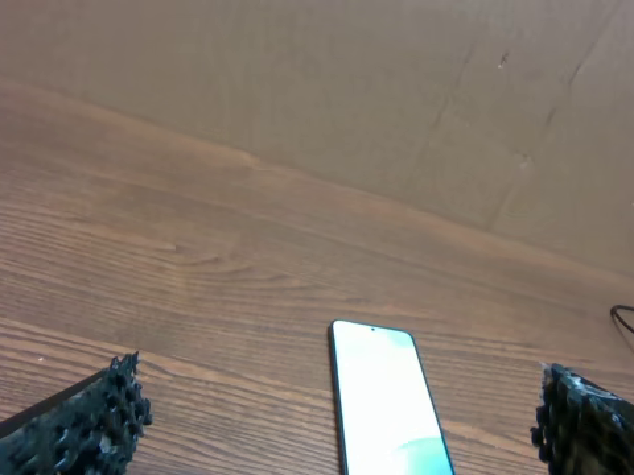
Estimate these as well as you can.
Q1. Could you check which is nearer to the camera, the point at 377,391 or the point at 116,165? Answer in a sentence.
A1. Of the point at 377,391 and the point at 116,165, the lower depth value goes to the point at 377,391.

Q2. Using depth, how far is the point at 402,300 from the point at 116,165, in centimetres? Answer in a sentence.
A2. The direct distance between the point at 402,300 and the point at 116,165 works out to 33.6 centimetres.

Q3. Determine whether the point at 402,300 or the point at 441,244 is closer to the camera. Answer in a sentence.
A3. Between the point at 402,300 and the point at 441,244, the one that comes first in depth is the point at 402,300.

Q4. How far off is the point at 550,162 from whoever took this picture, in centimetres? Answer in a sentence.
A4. The point at 550,162 has a depth from the camera of 59.8 centimetres.

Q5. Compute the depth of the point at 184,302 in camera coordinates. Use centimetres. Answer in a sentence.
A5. From where the picture was taken, the point at 184,302 is about 33.8 centimetres away.

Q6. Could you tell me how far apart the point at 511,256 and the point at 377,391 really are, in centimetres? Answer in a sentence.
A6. The 3D distance between the point at 511,256 and the point at 377,391 comes to 38.3 centimetres.

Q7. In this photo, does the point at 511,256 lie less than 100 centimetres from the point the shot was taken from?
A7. Yes.

